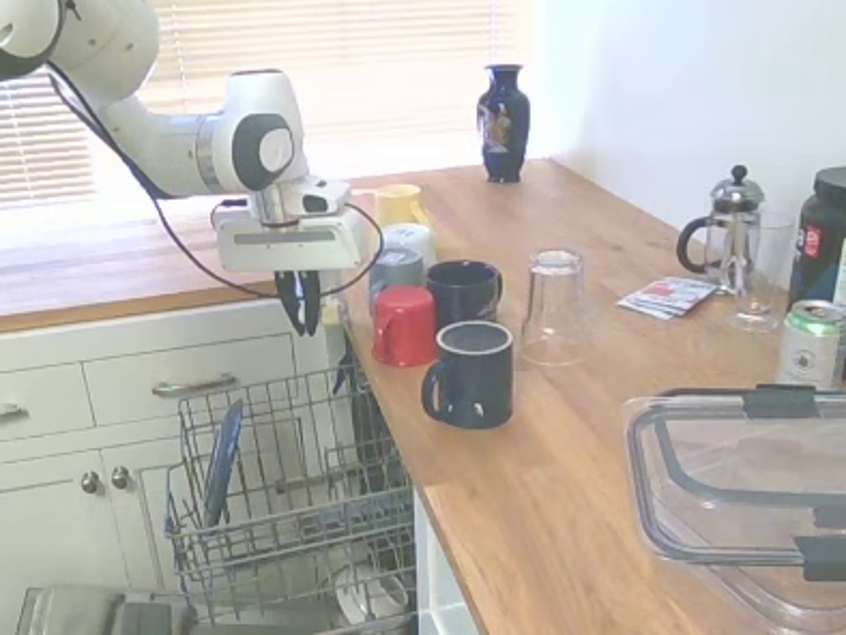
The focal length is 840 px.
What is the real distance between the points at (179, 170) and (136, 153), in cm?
5.0
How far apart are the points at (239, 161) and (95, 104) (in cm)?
16.8
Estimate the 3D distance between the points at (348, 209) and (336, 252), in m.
0.06
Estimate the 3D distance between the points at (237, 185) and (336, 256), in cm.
17.8
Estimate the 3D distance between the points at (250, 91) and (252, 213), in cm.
15.8
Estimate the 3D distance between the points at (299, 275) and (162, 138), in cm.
25.5
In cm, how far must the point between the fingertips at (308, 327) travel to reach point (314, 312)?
2.8
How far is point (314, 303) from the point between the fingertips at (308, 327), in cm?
4.0
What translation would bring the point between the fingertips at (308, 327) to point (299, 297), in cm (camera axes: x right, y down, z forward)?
-1.0, -4.1, -1.4
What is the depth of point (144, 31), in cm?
73.8
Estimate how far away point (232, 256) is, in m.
1.11
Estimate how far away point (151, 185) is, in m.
0.97
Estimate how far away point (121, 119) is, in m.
0.89
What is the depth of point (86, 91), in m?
0.77
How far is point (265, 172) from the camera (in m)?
0.94
